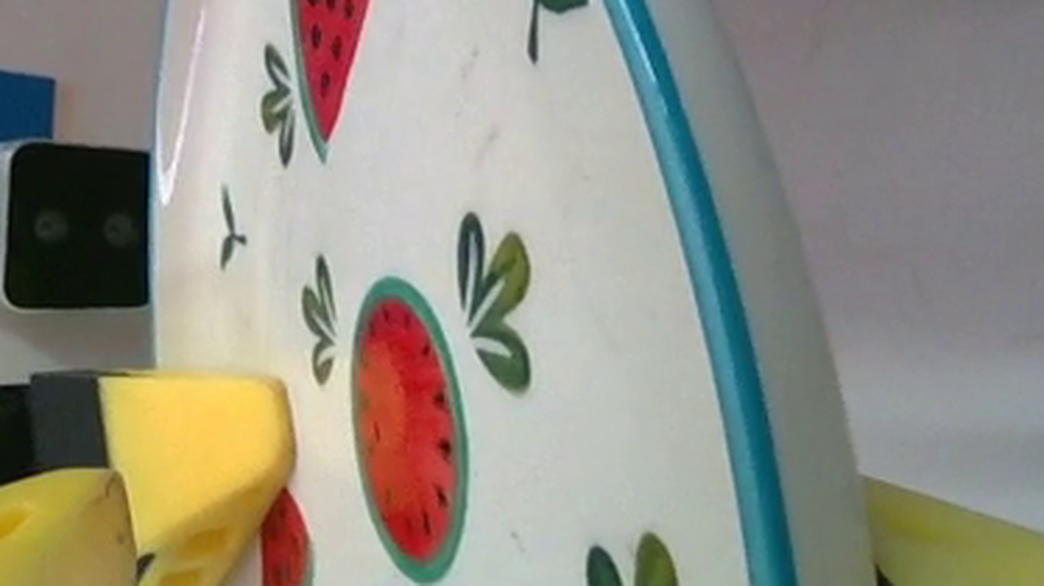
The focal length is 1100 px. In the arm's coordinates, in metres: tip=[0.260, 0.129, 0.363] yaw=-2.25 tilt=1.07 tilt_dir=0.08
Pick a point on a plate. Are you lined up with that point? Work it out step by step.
Plate: pixel (473, 202)
Going straight down, the gripper lands at: (586, 511)
Offset right in the image ~ -0.019 m
Offset up in the image ~ 0.033 m
Image right, in the arm's axes = (cos(yaw), sin(yaw)) = (cos(-2.25), sin(-2.25)) = (-0.628, -0.778)
Image up, in the arm's axes = (-sin(yaw), cos(yaw)) = (0.778, -0.628)
Move = offset right * image right + offset up * image up = -0.019 * (-0.628, -0.778) + 0.033 * (0.778, -0.628) = (0.038, -0.006) m
Goal = tip + move = (0.260, 0.129) + (0.038, -0.006) = (0.298, 0.123) m
Distance to move = sqrt(0.038**2 + (-0.006)**2) = 0.038 m
Lined up (within 0.02 m)? 0.038 >= 0.02, so no
